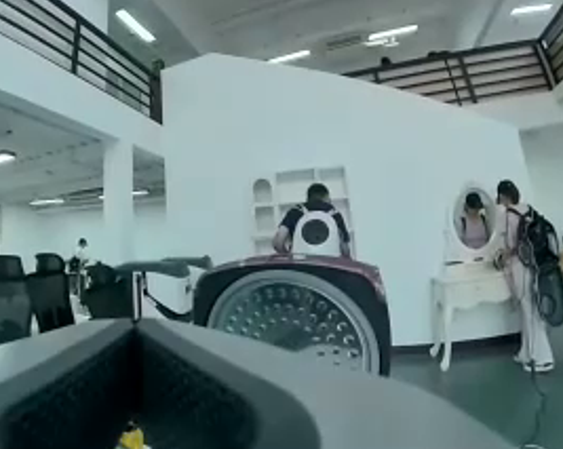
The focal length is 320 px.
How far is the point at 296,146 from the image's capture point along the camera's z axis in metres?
3.468

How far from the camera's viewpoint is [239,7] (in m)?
5.977

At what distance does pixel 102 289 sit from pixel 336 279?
1.997 m

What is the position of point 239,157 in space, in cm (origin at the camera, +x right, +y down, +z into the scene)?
(-44.5, -74.9, 355.7)

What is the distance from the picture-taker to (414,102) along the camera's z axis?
3.392 metres

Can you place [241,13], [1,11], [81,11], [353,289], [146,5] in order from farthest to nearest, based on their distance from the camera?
[241,13] > [146,5] > [81,11] > [1,11] > [353,289]

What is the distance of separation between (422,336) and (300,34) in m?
6.870

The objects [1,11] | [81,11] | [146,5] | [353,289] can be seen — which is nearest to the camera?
[353,289]

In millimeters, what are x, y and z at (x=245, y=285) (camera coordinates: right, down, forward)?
(-46, 84, 447)

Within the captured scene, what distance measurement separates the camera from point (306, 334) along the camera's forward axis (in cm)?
43.4

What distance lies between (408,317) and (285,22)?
21.220 ft

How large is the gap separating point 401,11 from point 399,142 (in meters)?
5.502

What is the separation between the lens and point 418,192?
3336 mm

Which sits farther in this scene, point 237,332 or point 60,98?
point 60,98

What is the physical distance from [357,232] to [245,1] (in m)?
5.453

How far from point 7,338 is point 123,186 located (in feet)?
6.231

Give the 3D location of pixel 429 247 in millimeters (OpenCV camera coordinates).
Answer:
(1443, 244, 3319)

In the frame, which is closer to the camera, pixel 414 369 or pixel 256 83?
pixel 414 369

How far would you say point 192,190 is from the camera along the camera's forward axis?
11.981ft

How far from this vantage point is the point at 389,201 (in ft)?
11.001

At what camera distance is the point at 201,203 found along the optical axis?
11.861 ft

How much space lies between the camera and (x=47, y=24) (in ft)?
6.951
